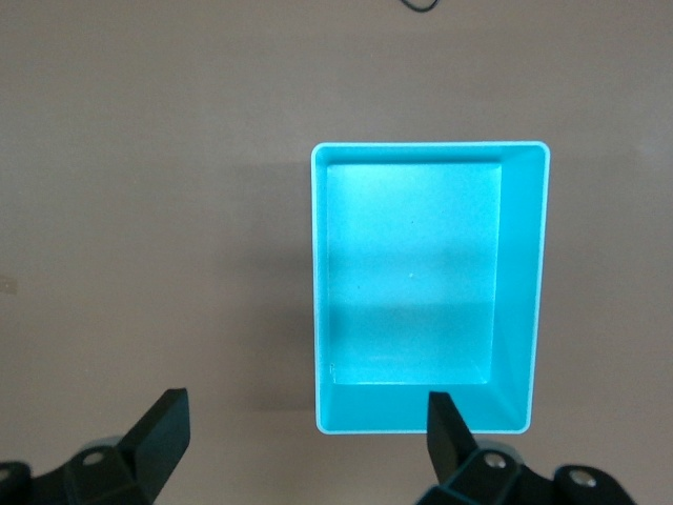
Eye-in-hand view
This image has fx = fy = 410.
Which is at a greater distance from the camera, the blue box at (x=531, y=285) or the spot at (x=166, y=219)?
spot at (x=166, y=219)
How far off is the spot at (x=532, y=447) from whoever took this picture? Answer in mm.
561
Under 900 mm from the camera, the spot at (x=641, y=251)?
Yes
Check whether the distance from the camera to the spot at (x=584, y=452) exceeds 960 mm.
No
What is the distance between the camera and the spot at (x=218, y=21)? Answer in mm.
488
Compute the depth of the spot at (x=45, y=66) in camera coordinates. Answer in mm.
500
